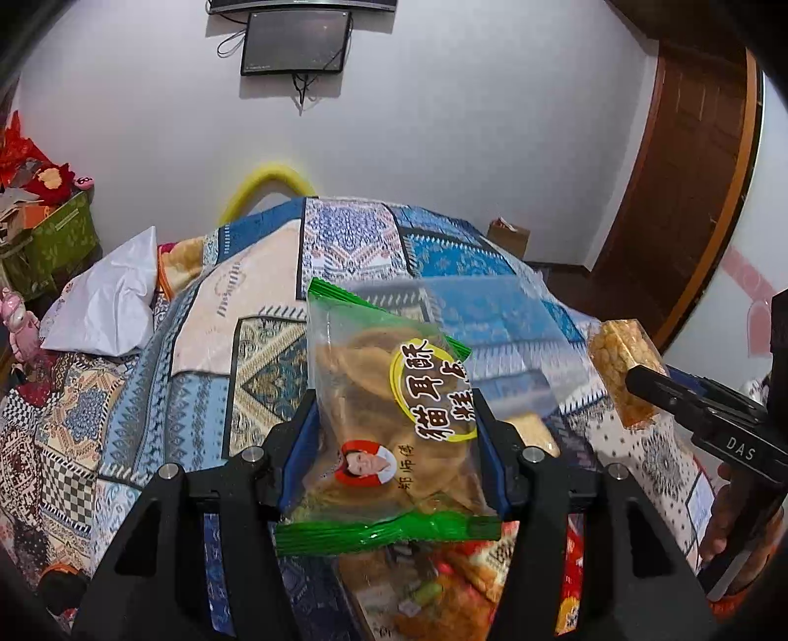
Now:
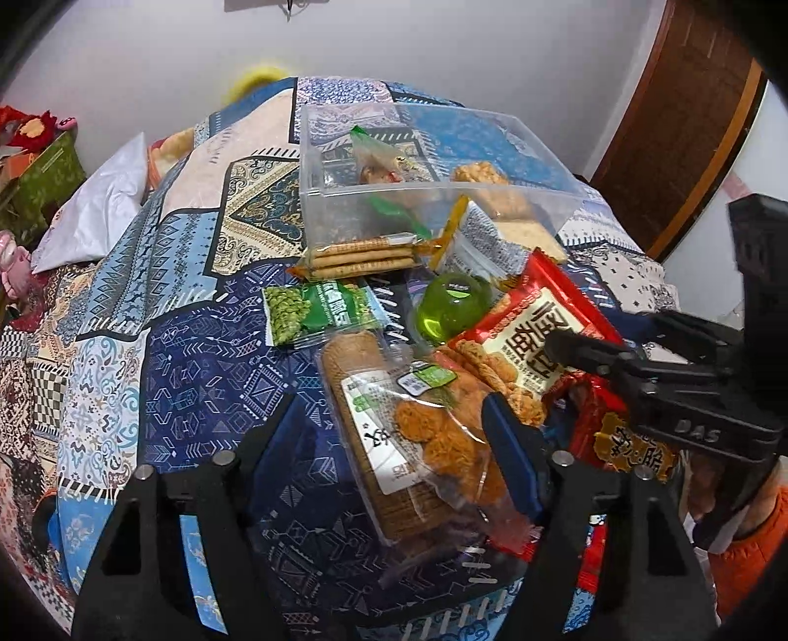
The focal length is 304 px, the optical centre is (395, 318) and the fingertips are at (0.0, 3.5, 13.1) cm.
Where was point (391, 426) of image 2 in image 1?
[392, 626]
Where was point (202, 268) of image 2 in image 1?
[219, 451]
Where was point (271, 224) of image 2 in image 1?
[282, 409]
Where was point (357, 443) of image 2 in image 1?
[368, 630]
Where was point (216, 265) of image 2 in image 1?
[232, 446]
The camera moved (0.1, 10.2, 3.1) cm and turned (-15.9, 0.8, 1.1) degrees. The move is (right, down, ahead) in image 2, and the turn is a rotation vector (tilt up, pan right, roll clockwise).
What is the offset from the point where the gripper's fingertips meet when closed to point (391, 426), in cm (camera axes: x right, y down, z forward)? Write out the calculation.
Same point in image 1: (392, 626)
Lens distortion: too large to triangulate
Depth ≈ 12.7 cm
Right of the camera ≈ -0.2 cm
Down from the camera ≈ 4.7 cm
From the fingertips = (right, down, depth) - fingertips = (-0.2, 4.7, 12.7) - (0.0, 3.5, 13.1) = (-0.2, 1.2, -0.4) cm
Between the fingers? maybe
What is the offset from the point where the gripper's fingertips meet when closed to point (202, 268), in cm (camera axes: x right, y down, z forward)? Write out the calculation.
Same point in image 1: (219, 451)
Lens distortion: too large to triangulate
Depth ≈ 22.3 cm
Right of the camera ≈ -16.8 cm
Down from the camera ≈ -4.3 cm
From the fingertips = (right, down, depth) - fingertips = (-16.8, -4.3, 22.3) - (0.0, 3.5, 13.1) = (-16.8, -7.8, 9.2) cm
Between the fingers? no
